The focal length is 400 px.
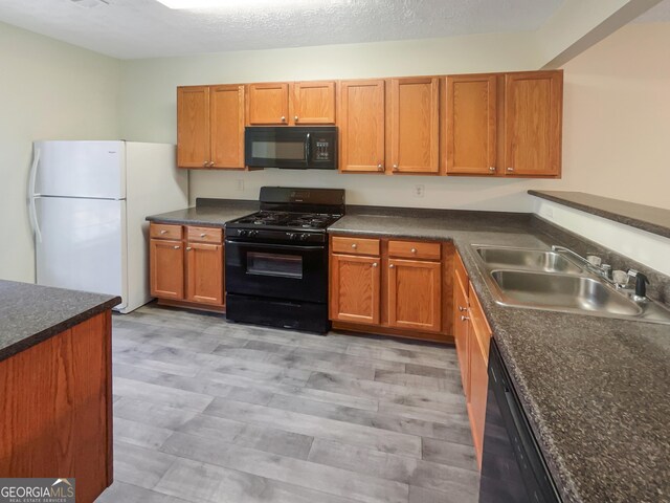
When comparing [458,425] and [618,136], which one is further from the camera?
[618,136]

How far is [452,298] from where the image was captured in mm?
2963

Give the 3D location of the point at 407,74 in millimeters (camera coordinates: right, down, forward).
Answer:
(629, -1526, 3434)

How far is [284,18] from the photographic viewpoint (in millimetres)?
2957

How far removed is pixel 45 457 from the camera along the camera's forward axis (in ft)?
4.00

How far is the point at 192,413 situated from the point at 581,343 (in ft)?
6.40

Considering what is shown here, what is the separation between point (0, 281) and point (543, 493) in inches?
74.4

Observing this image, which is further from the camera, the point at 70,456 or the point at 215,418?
the point at 215,418

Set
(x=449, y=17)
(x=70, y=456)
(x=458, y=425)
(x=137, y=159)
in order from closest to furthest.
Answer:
(x=70, y=456) → (x=458, y=425) → (x=449, y=17) → (x=137, y=159)

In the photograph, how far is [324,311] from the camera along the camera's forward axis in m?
3.22

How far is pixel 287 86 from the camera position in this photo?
3.41m

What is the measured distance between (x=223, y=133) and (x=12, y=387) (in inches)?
115

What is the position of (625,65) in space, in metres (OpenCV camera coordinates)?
(2.18, -1.40, 2.98)

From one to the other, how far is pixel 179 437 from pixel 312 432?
670 millimetres

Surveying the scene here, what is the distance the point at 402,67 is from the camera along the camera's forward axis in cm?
345

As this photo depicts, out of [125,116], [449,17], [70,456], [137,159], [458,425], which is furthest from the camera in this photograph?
[125,116]

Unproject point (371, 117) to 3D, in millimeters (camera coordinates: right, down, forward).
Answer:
(296, -1095, 3258)

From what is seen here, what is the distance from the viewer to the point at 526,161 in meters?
2.99

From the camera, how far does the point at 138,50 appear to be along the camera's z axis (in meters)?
3.87

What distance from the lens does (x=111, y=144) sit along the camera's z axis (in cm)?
326

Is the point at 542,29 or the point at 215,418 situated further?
the point at 542,29

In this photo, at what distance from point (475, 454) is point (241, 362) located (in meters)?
1.62

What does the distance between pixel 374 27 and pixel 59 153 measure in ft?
9.32
